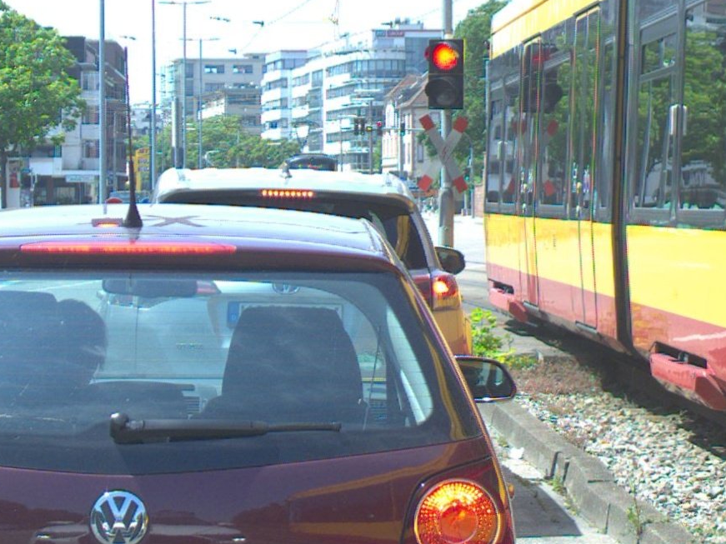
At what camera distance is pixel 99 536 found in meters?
5.13

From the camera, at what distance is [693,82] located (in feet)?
56.4

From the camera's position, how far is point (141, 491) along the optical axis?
5.18 meters

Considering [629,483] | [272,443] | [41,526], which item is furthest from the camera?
[629,483]

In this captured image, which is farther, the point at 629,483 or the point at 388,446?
the point at 629,483

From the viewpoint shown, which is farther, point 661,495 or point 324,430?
point 661,495

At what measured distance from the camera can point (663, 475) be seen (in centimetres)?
1527

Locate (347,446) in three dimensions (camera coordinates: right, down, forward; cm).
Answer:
(-4, 39, 645)

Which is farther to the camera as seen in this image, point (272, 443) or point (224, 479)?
point (272, 443)

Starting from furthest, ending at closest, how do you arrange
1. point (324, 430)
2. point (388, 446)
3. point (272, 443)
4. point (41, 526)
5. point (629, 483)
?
point (629, 483) → point (388, 446) → point (272, 443) → point (324, 430) → point (41, 526)

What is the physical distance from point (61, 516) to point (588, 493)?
1008cm

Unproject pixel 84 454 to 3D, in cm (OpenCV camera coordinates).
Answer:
(-51, 33, 525)

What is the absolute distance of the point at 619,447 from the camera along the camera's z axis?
16797mm

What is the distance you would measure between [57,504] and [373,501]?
0.58 meters

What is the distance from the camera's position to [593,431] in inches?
725

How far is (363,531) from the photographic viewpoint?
205 inches

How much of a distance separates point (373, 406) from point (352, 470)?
25cm

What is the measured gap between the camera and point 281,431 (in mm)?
5614

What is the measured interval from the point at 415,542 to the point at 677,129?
40.3 feet

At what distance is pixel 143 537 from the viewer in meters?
5.17

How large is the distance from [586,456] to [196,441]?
1018cm

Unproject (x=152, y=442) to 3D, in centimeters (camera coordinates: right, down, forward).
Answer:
(-42, 34, 565)

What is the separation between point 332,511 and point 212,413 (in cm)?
29
